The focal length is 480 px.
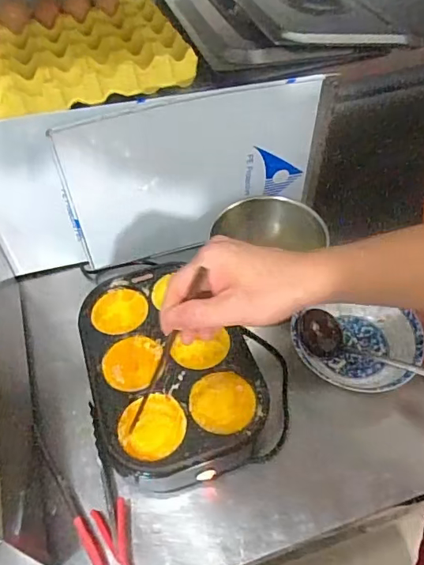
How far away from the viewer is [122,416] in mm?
579

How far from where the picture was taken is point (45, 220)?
73.1cm

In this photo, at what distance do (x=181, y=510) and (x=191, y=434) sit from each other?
9.7 centimetres

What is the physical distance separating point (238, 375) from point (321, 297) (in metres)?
0.247

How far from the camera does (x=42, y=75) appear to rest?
0.628 metres

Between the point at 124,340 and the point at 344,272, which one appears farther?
the point at 124,340

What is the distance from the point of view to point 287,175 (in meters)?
0.788

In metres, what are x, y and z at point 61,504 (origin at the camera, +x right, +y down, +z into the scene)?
(-0.183, 0.267, 0.584)

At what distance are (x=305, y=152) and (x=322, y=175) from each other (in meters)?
0.068

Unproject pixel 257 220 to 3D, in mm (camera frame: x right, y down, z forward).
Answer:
(73, -101, 774)

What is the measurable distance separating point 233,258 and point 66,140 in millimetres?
338

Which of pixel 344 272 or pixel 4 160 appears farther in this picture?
pixel 4 160

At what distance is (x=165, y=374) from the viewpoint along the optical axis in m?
0.613

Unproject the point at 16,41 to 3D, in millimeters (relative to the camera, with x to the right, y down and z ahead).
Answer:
(-307, -377, 728)

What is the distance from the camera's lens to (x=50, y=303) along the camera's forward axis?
2.651 feet

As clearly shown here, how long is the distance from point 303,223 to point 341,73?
8.96 inches

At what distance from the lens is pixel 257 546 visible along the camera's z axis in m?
0.555

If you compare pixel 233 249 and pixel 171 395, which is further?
pixel 171 395

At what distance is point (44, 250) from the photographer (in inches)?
30.77

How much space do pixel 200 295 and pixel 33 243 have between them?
45.2 cm

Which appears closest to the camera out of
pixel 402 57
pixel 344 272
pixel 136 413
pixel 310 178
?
pixel 344 272

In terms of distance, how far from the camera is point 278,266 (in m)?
0.387

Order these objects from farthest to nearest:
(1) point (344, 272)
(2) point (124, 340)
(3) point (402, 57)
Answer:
1. (3) point (402, 57)
2. (2) point (124, 340)
3. (1) point (344, 272)
